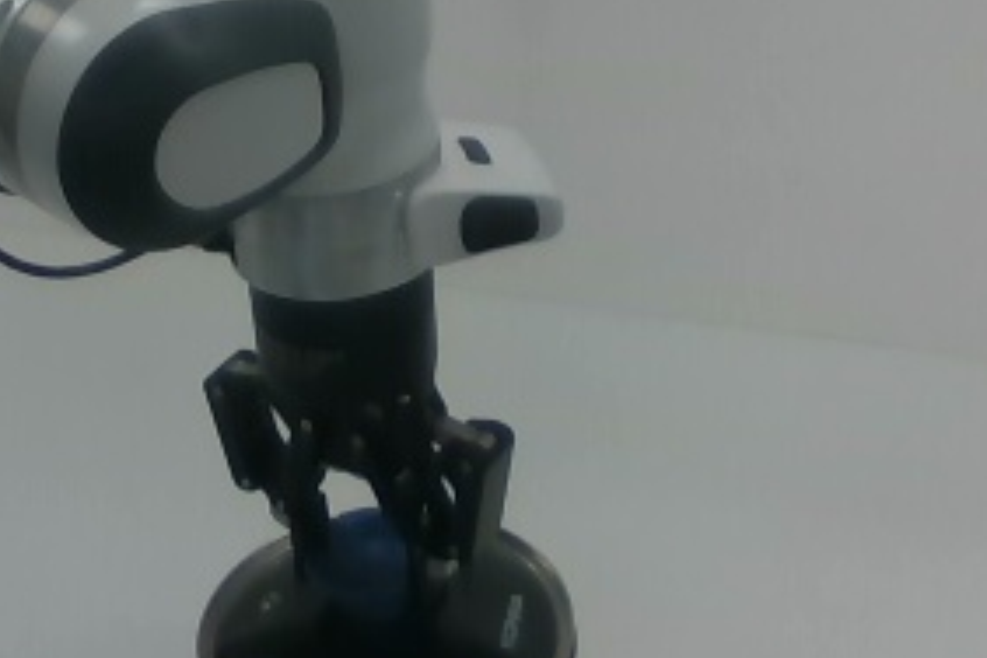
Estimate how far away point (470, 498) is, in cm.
85.8
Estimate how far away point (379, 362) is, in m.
0.834
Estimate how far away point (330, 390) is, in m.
0.840
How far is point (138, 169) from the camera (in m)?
0.705
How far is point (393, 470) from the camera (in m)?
0.879
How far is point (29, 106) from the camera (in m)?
0.710
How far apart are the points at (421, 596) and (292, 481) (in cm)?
7.4
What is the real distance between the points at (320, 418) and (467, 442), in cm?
6.6
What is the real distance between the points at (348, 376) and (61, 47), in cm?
20.0
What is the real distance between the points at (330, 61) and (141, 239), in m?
0.092
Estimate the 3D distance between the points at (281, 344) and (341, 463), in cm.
7.9
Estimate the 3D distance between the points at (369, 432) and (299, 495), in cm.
6.4
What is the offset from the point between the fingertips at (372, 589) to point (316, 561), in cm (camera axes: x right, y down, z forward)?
-2.4, -1.2, 0.8
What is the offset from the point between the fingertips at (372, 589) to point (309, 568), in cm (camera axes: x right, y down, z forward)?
-2.8, -0.9, 0.4
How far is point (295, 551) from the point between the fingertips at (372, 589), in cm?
3.8
